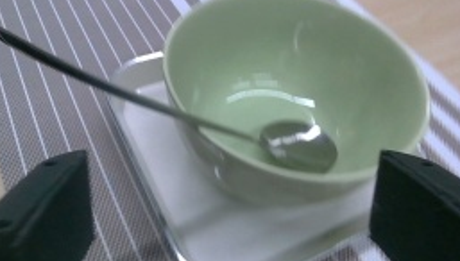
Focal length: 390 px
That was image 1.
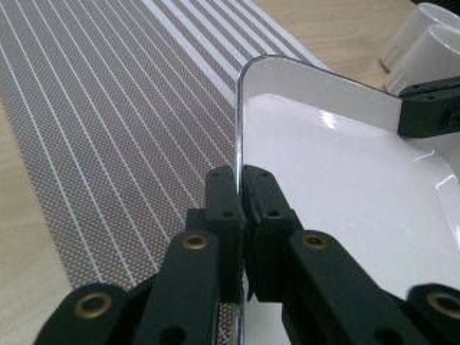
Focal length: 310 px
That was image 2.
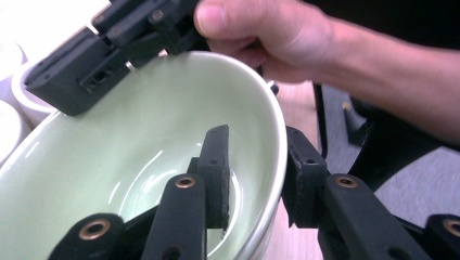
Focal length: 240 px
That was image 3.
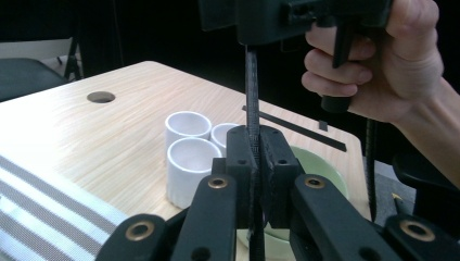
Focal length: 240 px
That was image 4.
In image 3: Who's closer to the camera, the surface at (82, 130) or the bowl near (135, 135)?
the surface at (82, 130)

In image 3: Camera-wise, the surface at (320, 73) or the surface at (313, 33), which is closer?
the surface at (313, 33)

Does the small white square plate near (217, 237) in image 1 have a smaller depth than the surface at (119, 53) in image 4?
yep

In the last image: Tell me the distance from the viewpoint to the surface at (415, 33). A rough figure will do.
~15 cm

